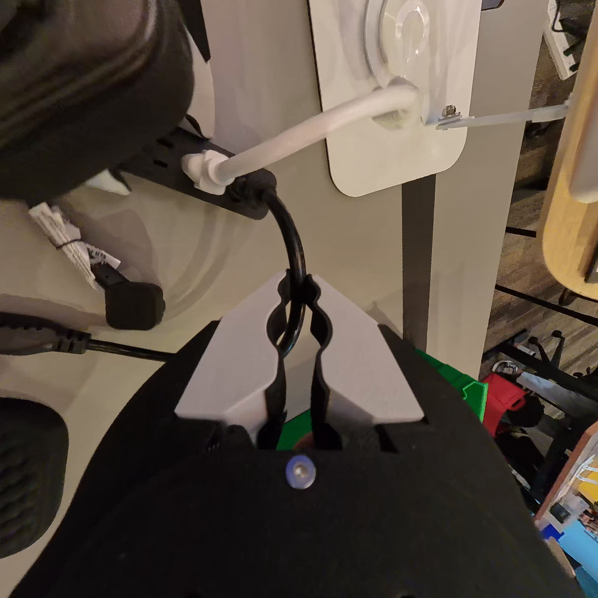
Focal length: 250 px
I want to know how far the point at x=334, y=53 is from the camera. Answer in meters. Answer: Roughly 0.194 m.
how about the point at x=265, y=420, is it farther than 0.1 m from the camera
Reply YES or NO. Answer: NO.
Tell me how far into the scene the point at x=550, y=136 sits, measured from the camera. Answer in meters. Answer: Roughly 1.355 m.
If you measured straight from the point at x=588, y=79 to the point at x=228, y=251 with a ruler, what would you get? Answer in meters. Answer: Roughly 0.226 m.
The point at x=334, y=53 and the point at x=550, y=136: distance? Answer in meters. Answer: Roughly 1.896 m.
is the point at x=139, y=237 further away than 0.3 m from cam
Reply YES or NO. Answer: NO.
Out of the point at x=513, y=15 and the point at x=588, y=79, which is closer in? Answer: The point at x=588, y=79.
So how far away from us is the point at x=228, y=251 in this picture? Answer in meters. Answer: Roughly 0.228 m.
